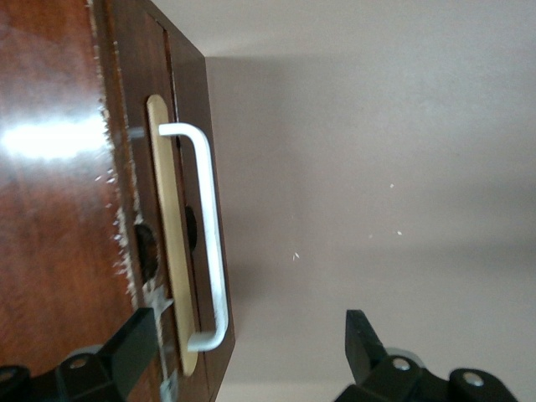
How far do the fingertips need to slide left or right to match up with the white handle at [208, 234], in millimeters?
Left: 33 mm.
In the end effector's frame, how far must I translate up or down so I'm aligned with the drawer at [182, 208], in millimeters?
Up: 52 mm.
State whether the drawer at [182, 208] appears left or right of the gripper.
Left.
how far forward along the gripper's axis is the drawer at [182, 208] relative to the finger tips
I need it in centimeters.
9.2 cm.
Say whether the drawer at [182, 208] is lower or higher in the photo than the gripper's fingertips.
Higher.
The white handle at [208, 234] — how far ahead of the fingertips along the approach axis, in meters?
0.065 m.
